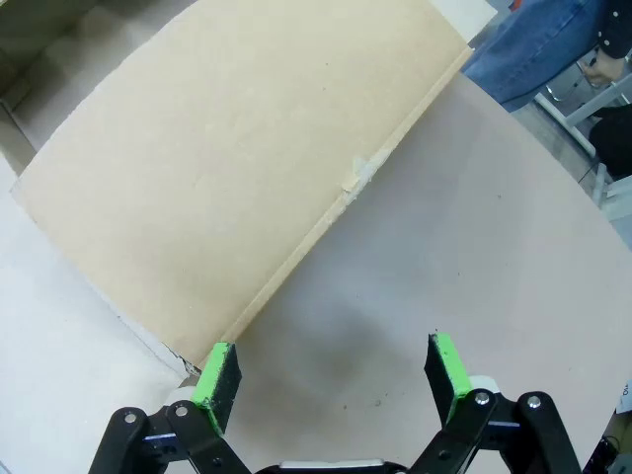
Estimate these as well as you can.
### How much distance separates the camera from the point at <469, 361>?
about 26.7 centimetres

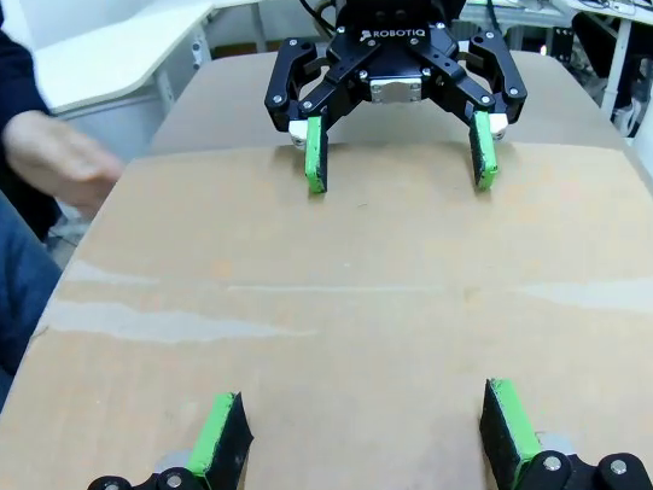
### How much distance separates the camera from the point at <503, 52>?
about 22.5 centimetres

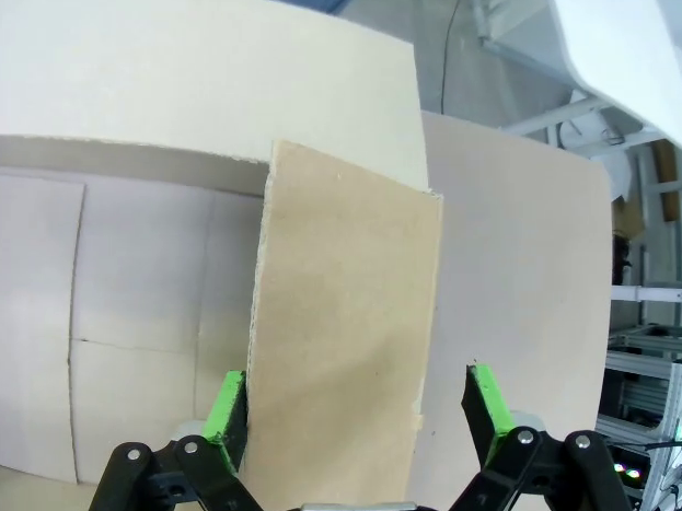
### How much distance separates the camera from the point at <615, 332>?
about 161.9 centimetres

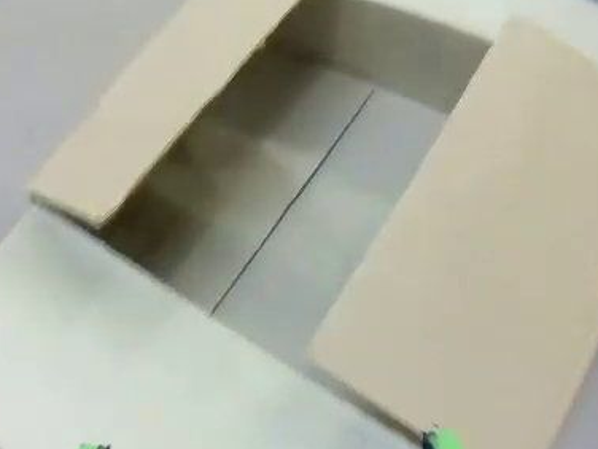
### How much distance separates the camera from the point at <511, 284>?
about 26.3 centimetres

